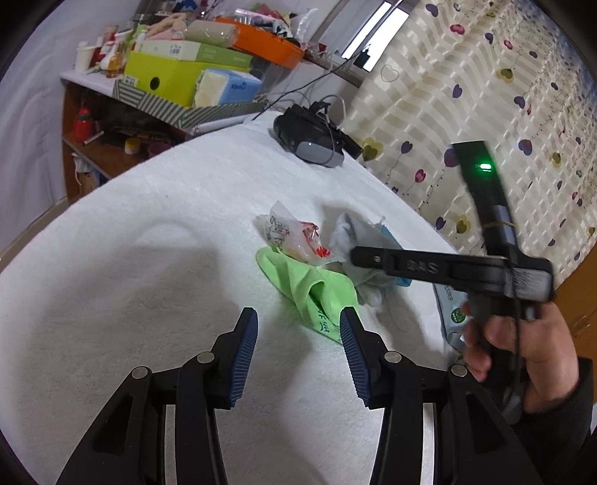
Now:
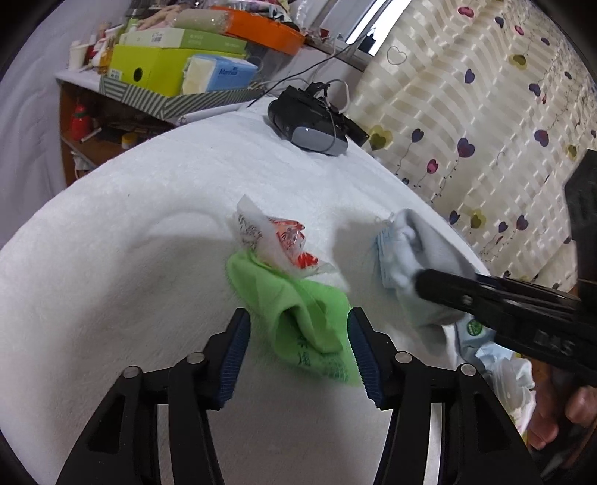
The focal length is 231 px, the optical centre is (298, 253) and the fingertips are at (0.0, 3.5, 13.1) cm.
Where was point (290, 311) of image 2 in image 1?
[313, 288]
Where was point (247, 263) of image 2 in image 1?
[278, 254]
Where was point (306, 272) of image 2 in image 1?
[324, 261]
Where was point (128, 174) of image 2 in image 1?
[162, 178]
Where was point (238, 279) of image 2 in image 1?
[270, 268]
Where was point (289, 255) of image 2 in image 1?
[311, 247]
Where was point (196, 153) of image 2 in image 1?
[218, 163]
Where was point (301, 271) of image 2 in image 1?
[320, 259]
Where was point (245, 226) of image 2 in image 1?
[275, 225]
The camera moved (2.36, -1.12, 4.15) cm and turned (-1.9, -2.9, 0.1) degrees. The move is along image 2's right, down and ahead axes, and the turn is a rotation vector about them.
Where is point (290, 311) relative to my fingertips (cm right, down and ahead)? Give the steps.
Match in image 1: (313, 288)
Lens distortion: small
Corrected for the turn = (313, 288) rotated by (1.9, 2.9, -0.1) degrees = (325, 280)
Shift in x = 325 - 290 = 35 px
Pixels from centre = 325 - 298 = 27 px
Depth = (focal length * move right - pixels from centre * move ahead) / shift = (231 * 2.36 - 27 * 4.15) / 35 = (545.16 - 112.05) / 35 = 433.11 / 35 = 12.4 cm
Right of the camera = (x - centre x) * depth / focal length = (290 - 298) * 12.4 / 231 = -0.4 cm
Down from the camera = (y - centre y) * depth / focal length = (311 - 253) * 12.4 / 231 = 3.1 cm
From the fingertips = (right, down, depth) - fingertips = (-0.4, 3.1, 12.4) - (0.0, 3.5, 13.1) = (-0.4, -0.4, -0.7) cm
Would closing now pinch that exact spot? yes
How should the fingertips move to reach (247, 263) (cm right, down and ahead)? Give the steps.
Match in image 1: (278, 254)
Lens distortion: small
Corrected for the turn = (278, 254) rotated by (1.9, 2.9, -0.1) degrees = (290, 246)
Shift in x = 290 - 247 = 43 px
Pixels from centre = 290 - 298 = -8 px
Depth = (focal length * move right - pixels from centre * move ahead) / shift = (231 * 2.36 - (-8) * 4.15) / 43 = (545.16 - (-33.2)) / 43 = 578.36 / 43 = 13.5 cm
Right of the camera = (x - centre x) * depth / focal length = (247 - 298) * 13.5 / 231 = -3.0 cm
Down from the camera = (y - centre y) * depth / focal length = (263 - 253) * 13.5 / 231 = 0.6 cm
From the fingertips = (right, down, depth) - fingertips = (-3.0, 0.6, 13.5) - (0.0, 3.5, 13.1) = (-3.0, -2.9, 0.4) cm
Would closing now pinch that exact spot? no
